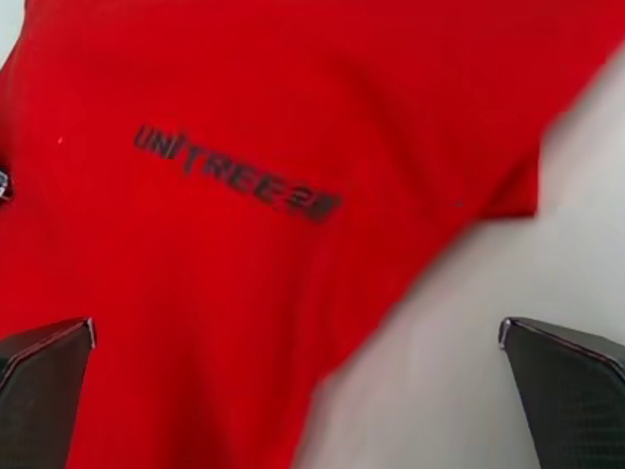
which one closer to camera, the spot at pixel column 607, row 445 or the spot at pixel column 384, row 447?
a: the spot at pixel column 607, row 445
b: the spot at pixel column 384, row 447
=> a
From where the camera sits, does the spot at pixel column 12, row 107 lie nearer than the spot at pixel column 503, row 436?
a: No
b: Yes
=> a
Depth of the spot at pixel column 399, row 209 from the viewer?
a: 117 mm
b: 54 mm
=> a
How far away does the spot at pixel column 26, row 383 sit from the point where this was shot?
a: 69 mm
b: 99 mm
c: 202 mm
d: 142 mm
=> a
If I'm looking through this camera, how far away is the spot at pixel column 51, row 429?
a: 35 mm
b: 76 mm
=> b
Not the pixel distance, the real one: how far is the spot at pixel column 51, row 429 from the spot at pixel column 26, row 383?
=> 10 mm.
